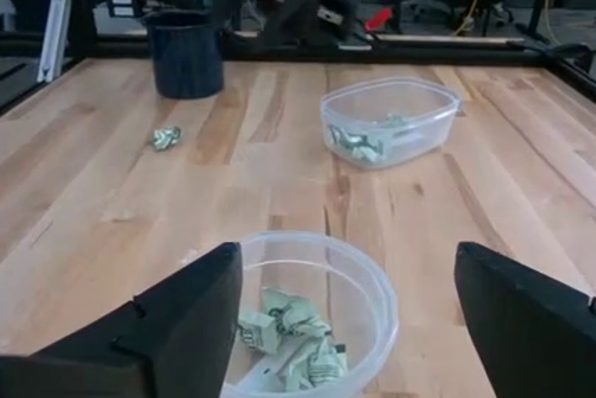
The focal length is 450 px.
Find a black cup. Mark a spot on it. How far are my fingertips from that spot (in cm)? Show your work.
Where the fingertips would meet: at (359, 267), depth ≈ 10.9 cm
Black cup: at (182, 32), depth ≈ 51.8 cm
Forward = object depth − fingertip depth = 51.8 − 10.9 = 40.9 cm
Right of the fingertips ≈ -16.2 cm
Down from the fingertips ≈ -19.8 cm
Straight-line distance = √(forward² + right² + down²) = √(40.9² + (-16.2)² + (-19.8)²) = 48.2 cm
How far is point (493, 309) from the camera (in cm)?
9.0
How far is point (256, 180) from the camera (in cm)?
40.3
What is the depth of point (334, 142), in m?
0.44
